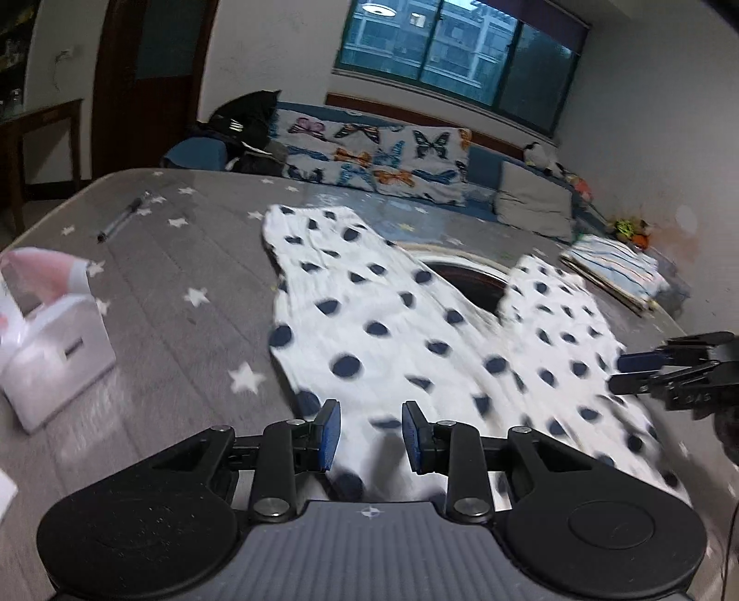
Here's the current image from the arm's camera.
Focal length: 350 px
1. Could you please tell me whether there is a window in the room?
Yes, there is a window in the upper part of the photo.
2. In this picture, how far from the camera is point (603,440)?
Roughly 9 inches.
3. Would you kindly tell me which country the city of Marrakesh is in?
Marrakesh is in Morocco.
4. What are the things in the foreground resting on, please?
They are resting on a table with a grey covering patterned with white stars.
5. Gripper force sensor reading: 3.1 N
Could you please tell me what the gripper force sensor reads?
3.1 N
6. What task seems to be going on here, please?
Handling or folding a spotted cloth
